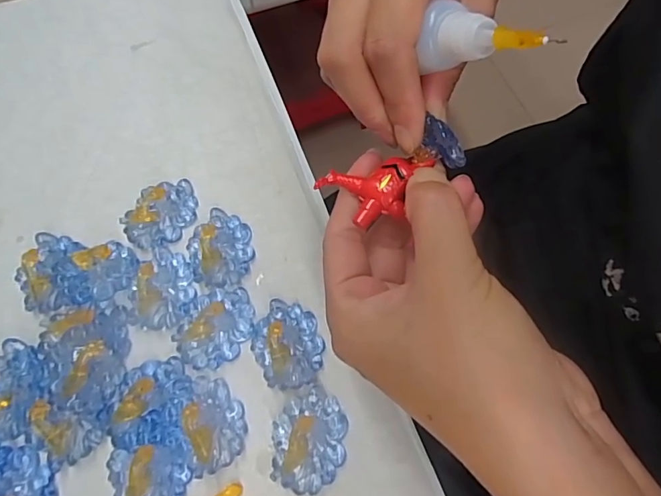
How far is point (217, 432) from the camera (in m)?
0.191
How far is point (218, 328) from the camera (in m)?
0.204
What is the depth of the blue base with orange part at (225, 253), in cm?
22.8
